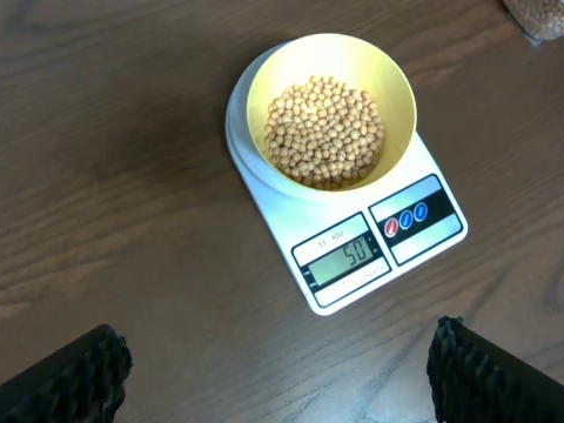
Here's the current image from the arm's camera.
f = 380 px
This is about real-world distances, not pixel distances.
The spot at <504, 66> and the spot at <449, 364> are 15.1in apart.
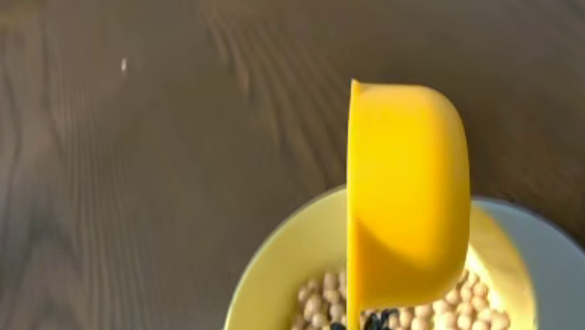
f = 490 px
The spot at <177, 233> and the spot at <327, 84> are 6.4in apart.
